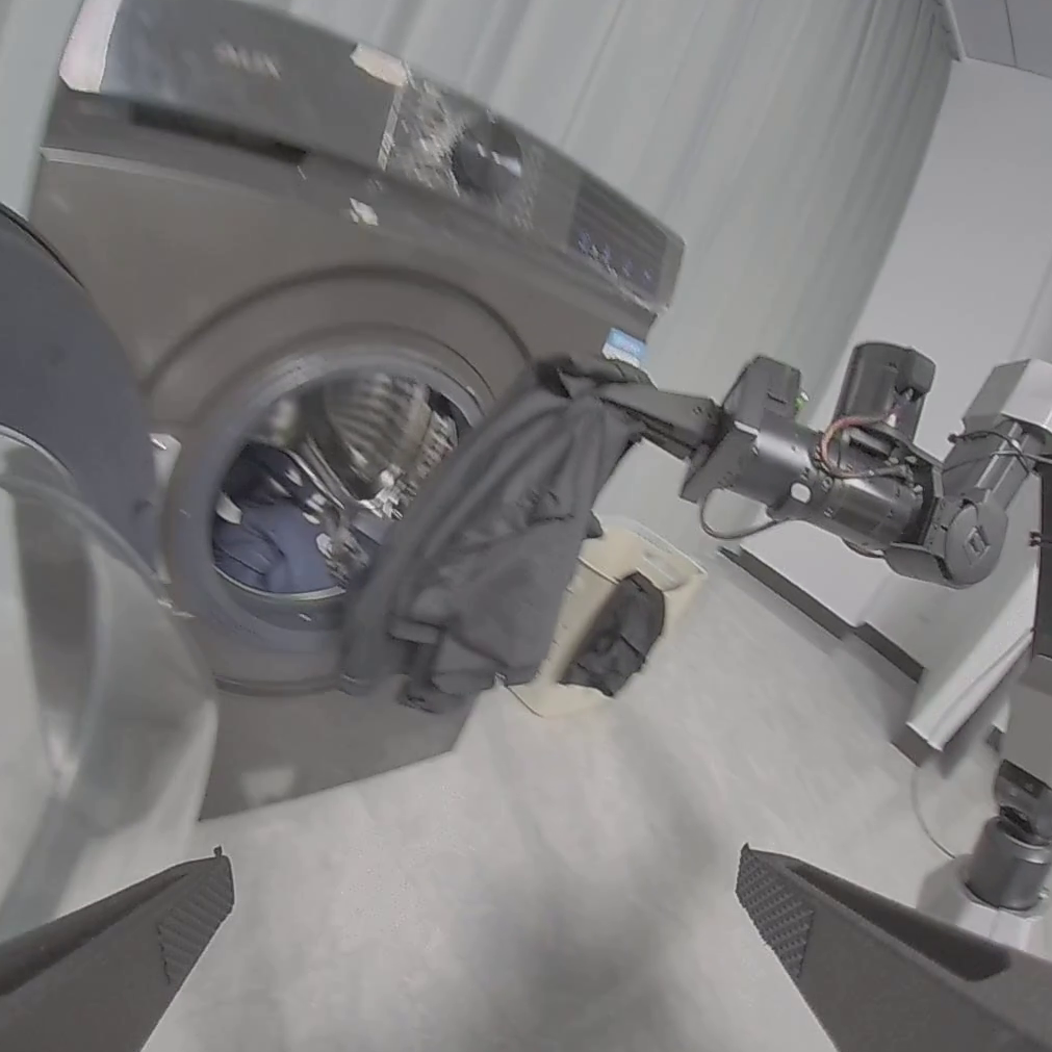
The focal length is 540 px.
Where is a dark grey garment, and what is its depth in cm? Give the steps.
Location: (457, 606)
Edges: (419, 499), (576, 566)
Size in pixels = sqrt((576 - 419)**2 + (566 - 499)**2) = 171 px
Real size ~ 10.6 cm
Depth = focal length * real size / size in pixels = 540 * 10.6 / 171 = 33.5 cm
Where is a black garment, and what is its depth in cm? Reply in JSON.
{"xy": [623, 634], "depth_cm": 89.4}
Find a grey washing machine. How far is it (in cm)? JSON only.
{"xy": [325, 256], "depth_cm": 33.9}
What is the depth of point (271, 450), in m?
0.717
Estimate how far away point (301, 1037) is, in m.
0.468
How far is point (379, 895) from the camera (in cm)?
65.6
